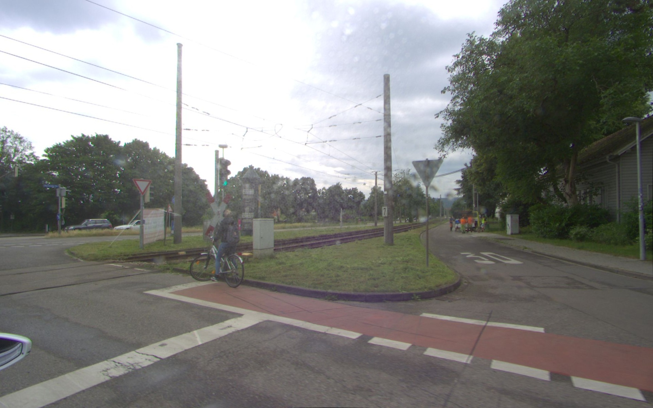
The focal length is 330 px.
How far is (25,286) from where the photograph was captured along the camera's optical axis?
7.66m

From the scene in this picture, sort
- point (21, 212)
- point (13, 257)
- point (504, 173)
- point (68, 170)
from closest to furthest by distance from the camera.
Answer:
point (13, 257)
point (504, 173)
point (68, 170)
point (21, 212)

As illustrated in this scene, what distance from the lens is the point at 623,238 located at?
1389 centimetres

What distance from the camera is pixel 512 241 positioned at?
20568 millimetres

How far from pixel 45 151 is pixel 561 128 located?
60400 millimetres

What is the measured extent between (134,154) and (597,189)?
5740 cm

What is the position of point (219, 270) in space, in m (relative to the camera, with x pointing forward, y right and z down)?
(7.69, -2.48, 1.33)

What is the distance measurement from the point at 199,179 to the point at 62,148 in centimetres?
1971

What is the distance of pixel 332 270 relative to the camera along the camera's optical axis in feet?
28.6

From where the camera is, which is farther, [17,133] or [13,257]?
[17,133]

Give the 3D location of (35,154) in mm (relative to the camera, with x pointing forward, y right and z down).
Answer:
(51655, -45150, -8244)

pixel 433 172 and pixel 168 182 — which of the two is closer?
pixel 433 172

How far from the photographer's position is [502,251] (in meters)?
16.1

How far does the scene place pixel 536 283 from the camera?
27.1 ft

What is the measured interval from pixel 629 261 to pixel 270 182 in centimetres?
6785

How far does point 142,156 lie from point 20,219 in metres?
18.3

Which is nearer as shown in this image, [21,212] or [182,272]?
[182,272]

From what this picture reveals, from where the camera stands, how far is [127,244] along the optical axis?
17453 millimetres

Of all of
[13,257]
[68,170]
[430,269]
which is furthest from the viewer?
[68,170]

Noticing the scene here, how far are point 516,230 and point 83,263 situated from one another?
2741 centimetres

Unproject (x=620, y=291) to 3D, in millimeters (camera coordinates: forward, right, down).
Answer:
(7173, 6311, 1670)

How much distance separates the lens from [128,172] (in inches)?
1959

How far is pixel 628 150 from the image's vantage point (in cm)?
1742
